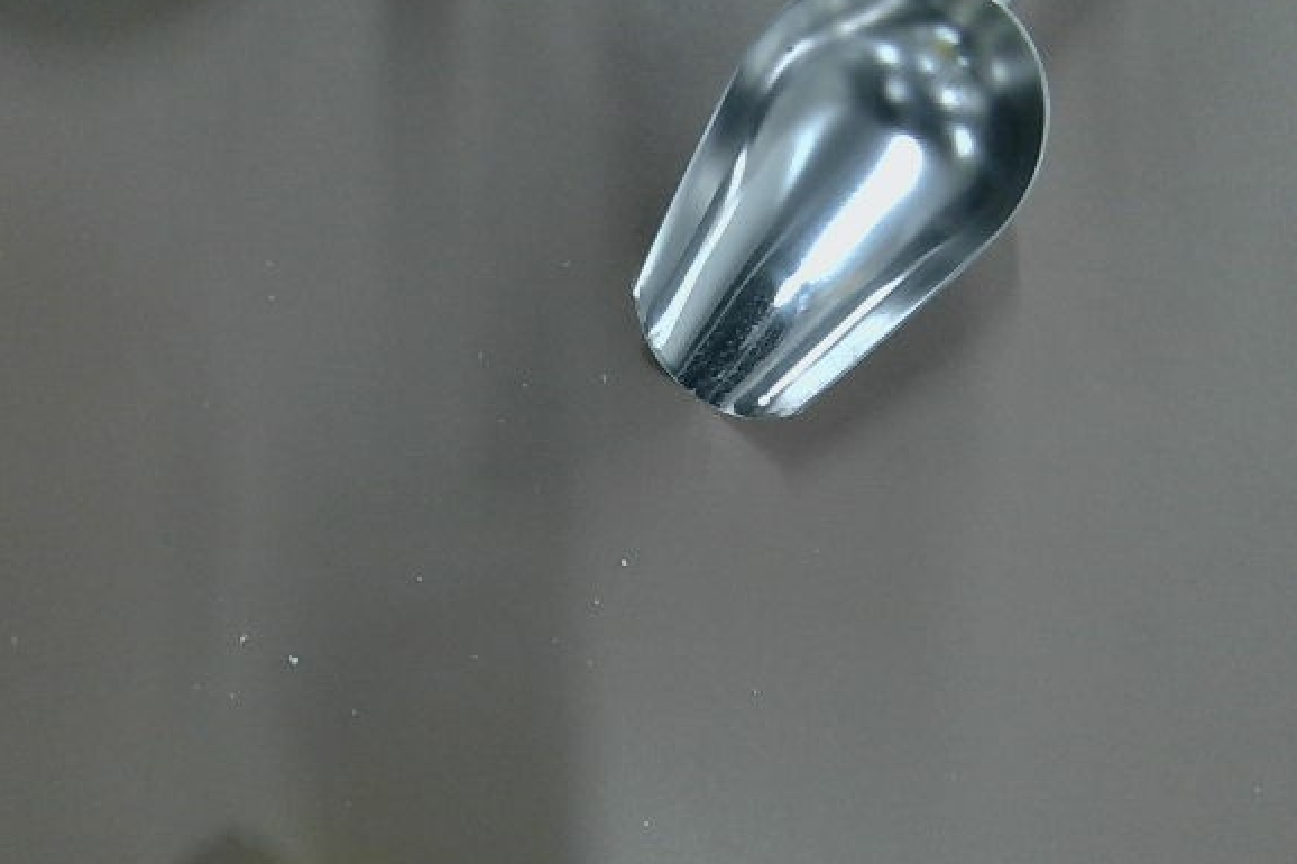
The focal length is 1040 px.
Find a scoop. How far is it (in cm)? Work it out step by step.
Pixel: (871, 149)
Edges: (727, 88), (997, 231)
Size in pixels = √((997 − 727)² + (231 − 88)²) = 306 px
Physical size ≈ 9.4 cm
Depth = focal length × physical size ÷ size in pixels = 1040 × 9.4 ÷ 306 = 31.9 cm
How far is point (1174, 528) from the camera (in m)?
0.343
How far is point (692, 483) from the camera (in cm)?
35.3
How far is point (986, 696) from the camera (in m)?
0.343
